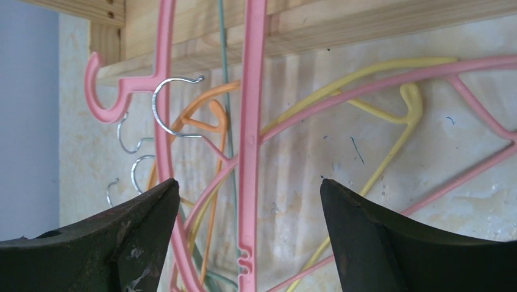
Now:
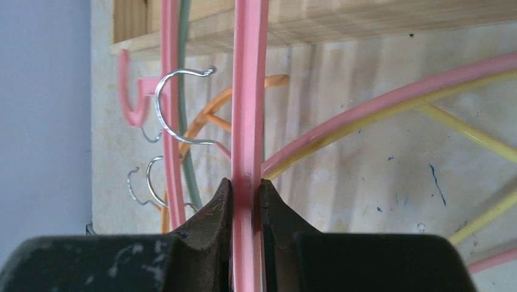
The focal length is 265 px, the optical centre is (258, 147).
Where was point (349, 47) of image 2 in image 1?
[290, 60]
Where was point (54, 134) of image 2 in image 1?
[18, 165]
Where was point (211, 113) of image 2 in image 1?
[187, 117]
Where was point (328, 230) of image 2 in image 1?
[286, 202]
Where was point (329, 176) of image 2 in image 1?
[284, 158]
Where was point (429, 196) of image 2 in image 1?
[353, 159]
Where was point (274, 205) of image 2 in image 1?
on the gripper
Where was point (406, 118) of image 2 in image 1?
[332, 106]
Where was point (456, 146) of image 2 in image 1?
[364, 121]
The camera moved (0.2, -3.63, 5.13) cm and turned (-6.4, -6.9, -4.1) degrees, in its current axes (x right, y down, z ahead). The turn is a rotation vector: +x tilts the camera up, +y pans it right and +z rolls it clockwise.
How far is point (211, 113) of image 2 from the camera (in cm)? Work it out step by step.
Match in image 1: (187, 117)
Lens distortion: small
Without the rotation = (187, 117) rotated by (6.4, 6.9, 4.1) degrees = (223, 84)
Parallax in y = 84 − 113 = -29 px
Pixels from centre = 84 − 147 = -63 px
Depth = (focal length × move down − pixels from centre × move ahead) ÷ parallax = (265 × (-3.63) − (-63) × 5.13) ÷ (-29) = (-961.95 − (-323.19)) ÷ (-29) = -638.76 ÷ (-29) = 22.0 cm
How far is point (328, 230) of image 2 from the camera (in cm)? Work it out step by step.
Match in image 1: (286, 202)
Lens distortion: small
Without the rotation = (286, 202) rotated by (6.4, 6.9, 4.1) degrees = (315, 175)
Parallax in y = 175 − 230 = -55 px
Pixels from centre = 175 − 147 = 28 px
Depth = (focal length × move down − pixels from centre × move ahead) ÷ parallax = (265 × (-3.63) − 28 × 5.13) ÷ (-55) = (-961.95 − 143.64) ÷ (-55) = -1105.59 ÷ (-55) = 20.1 cm
